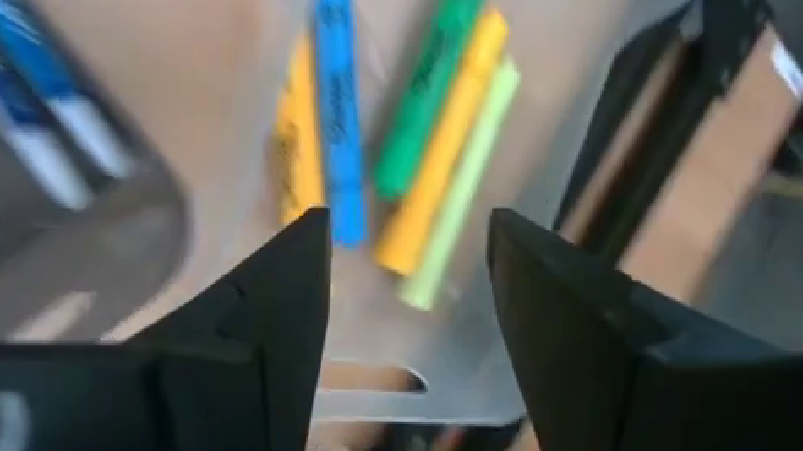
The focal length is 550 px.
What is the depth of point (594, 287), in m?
0.07
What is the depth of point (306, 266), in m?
0.08
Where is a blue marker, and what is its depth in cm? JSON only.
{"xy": [335, 70], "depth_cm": 20.7}
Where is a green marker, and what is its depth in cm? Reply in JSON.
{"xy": [445, 43], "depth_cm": 23.0}
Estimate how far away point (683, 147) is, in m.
0.31
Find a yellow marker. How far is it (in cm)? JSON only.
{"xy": [403, 237], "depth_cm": 23.8}
